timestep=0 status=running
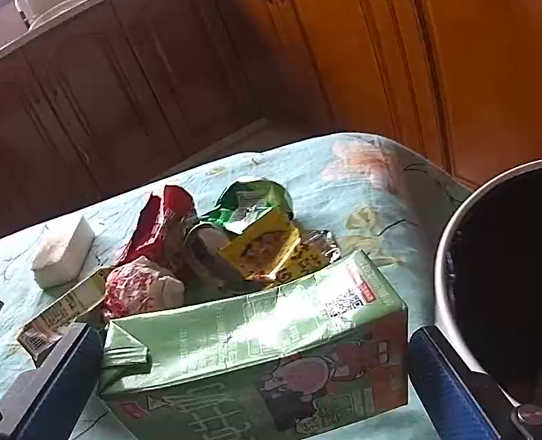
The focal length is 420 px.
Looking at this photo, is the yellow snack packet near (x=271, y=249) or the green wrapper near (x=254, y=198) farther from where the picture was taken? the green wrapper
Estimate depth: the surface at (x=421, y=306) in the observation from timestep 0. about 22.4 cm
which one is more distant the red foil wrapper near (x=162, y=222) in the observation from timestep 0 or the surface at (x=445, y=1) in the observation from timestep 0 the surface at (x=445, y=1) in the observation from timestep 0
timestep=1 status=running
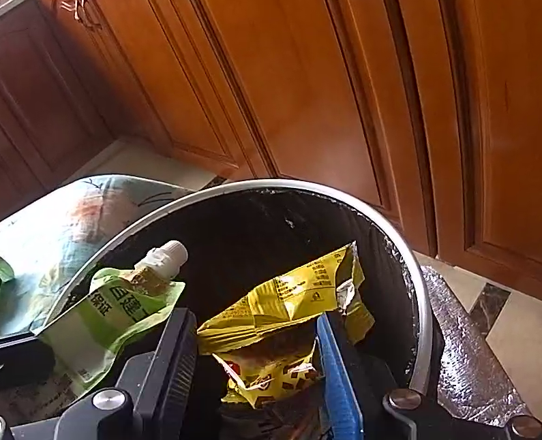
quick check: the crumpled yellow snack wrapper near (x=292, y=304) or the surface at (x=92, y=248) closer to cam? the crumpled yellow snack wrapper near (x=292, y=304)
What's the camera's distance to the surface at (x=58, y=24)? about 116.2 cm
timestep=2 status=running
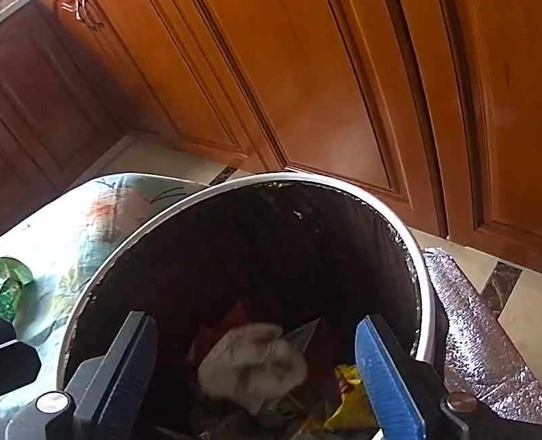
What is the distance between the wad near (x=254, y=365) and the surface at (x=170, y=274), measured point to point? about 8.0 cm
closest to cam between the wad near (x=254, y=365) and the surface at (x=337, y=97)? the wad near (x=254, y=365)
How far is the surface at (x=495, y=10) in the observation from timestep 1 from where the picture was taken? about 33.4 cm
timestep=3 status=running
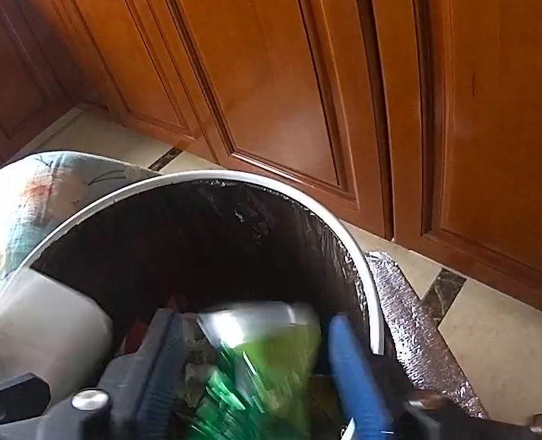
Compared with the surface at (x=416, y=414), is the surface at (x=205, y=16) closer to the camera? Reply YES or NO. NO
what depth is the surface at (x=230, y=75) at about 68.4 cm
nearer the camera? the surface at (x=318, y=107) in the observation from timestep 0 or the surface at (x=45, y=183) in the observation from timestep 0 the surface at (x=318, y=107) in the observation from timestep 0
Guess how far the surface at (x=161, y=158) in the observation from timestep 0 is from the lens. about 153.2 cm
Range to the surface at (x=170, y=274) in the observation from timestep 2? about 26.7 cm
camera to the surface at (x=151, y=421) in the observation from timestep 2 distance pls about 22.8 cm
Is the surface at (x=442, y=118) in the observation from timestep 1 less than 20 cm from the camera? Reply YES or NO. NO
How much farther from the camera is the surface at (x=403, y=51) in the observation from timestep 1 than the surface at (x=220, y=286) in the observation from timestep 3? 18.0 cm
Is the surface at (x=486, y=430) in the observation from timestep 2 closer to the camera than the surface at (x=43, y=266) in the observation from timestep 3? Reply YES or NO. YES
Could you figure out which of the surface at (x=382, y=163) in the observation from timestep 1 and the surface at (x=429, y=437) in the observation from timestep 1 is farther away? the surface at (x=382, y=163) in the observation from timestep 1
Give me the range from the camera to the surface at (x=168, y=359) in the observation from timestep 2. about 26.6 cm
